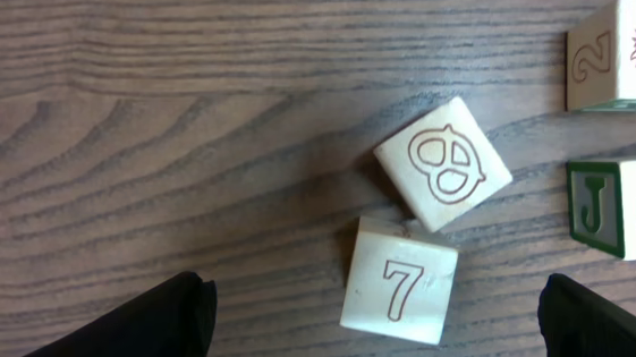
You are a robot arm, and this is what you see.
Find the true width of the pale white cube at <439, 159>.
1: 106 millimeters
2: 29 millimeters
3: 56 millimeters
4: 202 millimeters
2
